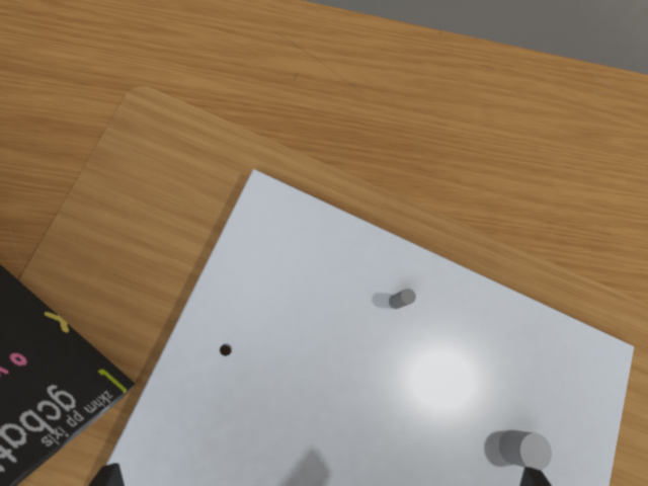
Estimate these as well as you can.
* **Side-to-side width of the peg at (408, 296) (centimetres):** 0.6
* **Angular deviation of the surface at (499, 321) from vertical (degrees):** 90
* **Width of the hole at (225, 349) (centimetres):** 0.5
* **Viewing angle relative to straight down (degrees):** 20
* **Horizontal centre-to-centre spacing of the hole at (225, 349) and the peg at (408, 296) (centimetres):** 7.0
